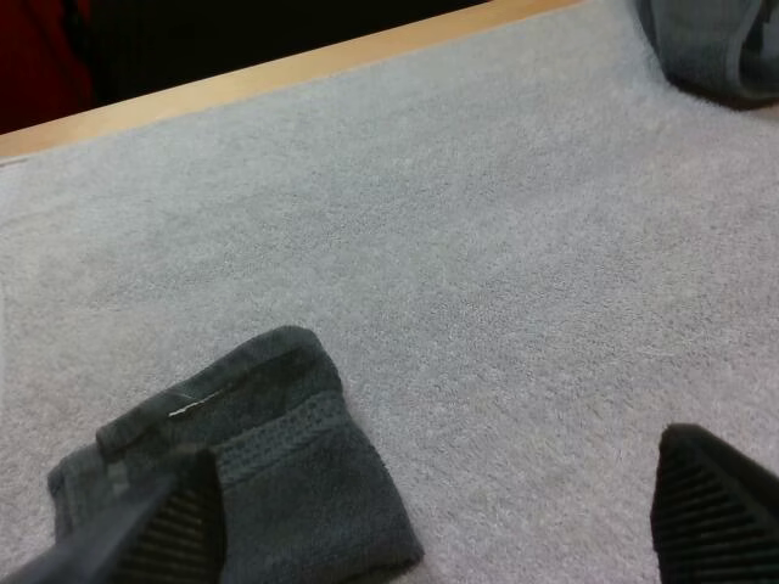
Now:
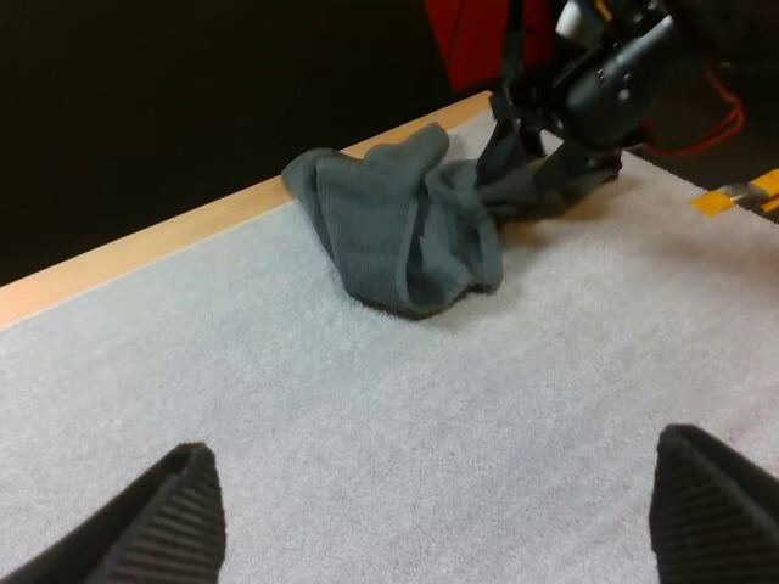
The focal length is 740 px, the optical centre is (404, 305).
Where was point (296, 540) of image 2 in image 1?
[563, 283]
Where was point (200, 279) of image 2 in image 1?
[506, 54]
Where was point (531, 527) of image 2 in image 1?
out of view
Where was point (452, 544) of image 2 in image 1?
[740, 319]
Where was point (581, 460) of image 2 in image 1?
out of view
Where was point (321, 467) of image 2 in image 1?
[602, 227]
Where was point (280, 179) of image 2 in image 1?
out of view
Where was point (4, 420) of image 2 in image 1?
[311, 146]
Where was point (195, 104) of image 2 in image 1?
out of view
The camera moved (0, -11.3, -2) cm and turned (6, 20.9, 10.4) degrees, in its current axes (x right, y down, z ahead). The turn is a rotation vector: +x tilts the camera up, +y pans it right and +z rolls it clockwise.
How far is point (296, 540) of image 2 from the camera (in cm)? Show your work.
Match in image 1: (563, 283)
Lens distortion: small
With the camera's turn undone = (563, 283) rotated by (-6, -20.9, -10.4) degrees = (292, 357)
Shift in y = 357 − 540 = -183 px
Pixels from centre = 357 − 305 = 52 px
Depth = (focal length × move down − pixels from centre × move ahead) / shift = (740 × (-11.3) − 52 × (-2)) / (-183) = (-8362 − (-104)) / (-183) = -8258 / (-183) = 45.1 cm
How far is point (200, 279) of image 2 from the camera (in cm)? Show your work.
Match in image 1: (506, 54)
Lens distortion: small
With the camera's turn undone = (506, 54) rotated by (-6, -20.9, -10.4) degrees = (194, 143)
Shift in y = 143 − 279 = -136 px
Pixels from centre = 143 − 305 = -162 px
Depth = (focal length × move down − pixels from centre × move ahead) / shift = (740 × (-11.3) − (-162) × (-2)) / (-136) = (-8362 − 324) / (-136) = -8686 / (-136) = 63.9 cm
